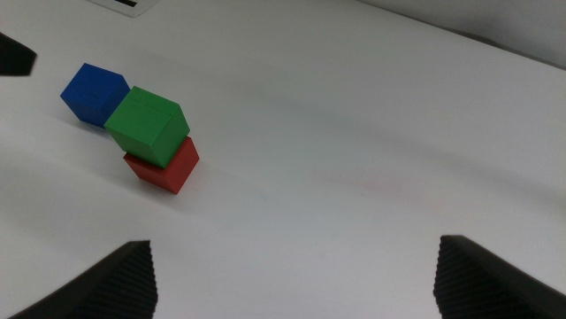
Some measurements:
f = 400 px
**Question:** If the picture were flipped upside down, would the small matte solid-red cube at pixel column 168, row 177 be below the blue cube at pixel column 95, row 92?
**Answer:** no

**Question:** Which edge of the image, right or left, is the green cube at pixel column 146, row 125 closer to than the gripper is?
**Answer:** left

